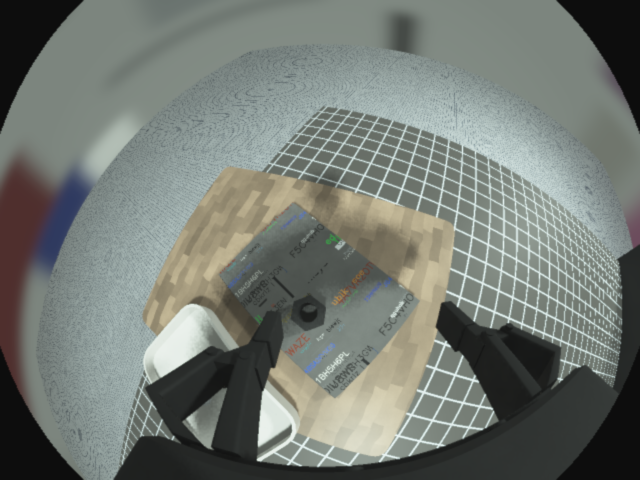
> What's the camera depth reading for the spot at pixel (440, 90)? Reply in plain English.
Estimated at 1789 millimetres.
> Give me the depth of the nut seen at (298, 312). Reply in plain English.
The depth is 204 millimetres.
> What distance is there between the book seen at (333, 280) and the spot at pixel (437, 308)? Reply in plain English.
My estimate is 130 millimetres.
